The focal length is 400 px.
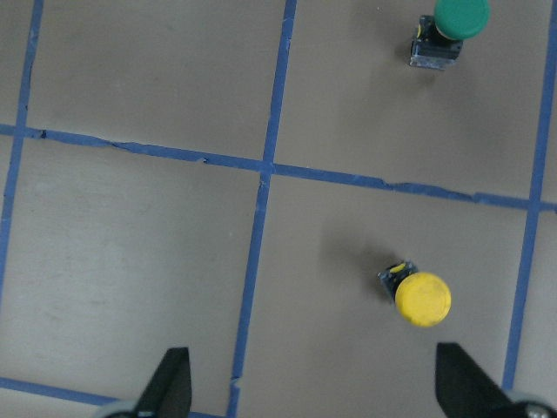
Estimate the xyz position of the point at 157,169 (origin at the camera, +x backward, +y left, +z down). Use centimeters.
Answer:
(-37.6, 11.4, -3.7)

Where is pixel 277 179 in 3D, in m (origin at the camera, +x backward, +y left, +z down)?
(-0.370, 0.003, -0.027)

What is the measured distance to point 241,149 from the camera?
0.372 meters

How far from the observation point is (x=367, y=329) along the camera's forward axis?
36.5 centimetres

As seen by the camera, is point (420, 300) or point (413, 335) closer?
point (420, 300)

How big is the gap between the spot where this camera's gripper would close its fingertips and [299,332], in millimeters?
216

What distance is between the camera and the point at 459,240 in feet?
1.182

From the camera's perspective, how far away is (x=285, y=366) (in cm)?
37.0

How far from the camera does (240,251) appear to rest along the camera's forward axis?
1.221ft

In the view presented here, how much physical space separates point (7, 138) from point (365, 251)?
35.5cm

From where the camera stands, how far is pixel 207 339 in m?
0.375

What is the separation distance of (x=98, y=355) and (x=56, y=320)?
0.053 meters

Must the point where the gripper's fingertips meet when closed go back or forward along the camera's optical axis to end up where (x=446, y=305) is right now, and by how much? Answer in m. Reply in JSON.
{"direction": "forward", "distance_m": 0.131}

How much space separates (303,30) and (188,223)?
0.672ft

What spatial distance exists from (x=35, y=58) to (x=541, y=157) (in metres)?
0.474

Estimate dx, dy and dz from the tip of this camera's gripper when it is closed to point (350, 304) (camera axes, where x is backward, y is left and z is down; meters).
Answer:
(-0.206, -0.052, 0.029)

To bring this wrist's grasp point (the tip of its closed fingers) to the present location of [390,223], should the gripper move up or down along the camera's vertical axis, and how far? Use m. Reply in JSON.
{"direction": "up", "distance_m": 0.045}

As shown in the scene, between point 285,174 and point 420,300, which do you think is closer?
point 420,300

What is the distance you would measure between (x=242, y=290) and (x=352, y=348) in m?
0.112

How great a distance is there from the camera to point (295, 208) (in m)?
0.369

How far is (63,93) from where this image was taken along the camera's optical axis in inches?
15.03

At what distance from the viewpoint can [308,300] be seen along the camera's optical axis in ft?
1.209

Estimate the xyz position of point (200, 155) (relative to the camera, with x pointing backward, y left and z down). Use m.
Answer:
(-0.374, 0.074, -0.050)

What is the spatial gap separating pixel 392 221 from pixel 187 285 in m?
0.196
